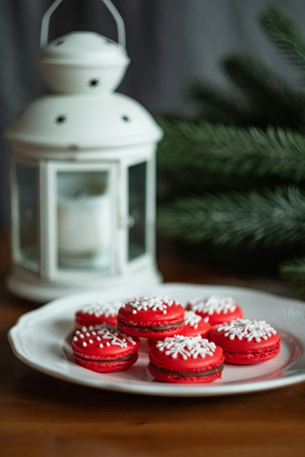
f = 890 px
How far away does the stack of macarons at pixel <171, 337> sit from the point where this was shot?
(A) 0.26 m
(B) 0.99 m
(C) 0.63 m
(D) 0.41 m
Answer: C
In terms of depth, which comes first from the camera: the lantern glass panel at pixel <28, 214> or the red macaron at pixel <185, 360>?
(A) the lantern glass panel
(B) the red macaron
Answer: B
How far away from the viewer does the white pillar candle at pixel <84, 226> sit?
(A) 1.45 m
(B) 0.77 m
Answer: B
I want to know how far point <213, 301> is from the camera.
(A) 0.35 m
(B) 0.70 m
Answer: B
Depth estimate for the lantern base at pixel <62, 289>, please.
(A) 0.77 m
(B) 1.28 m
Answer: A
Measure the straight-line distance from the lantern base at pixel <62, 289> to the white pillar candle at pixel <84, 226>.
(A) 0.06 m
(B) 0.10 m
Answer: A
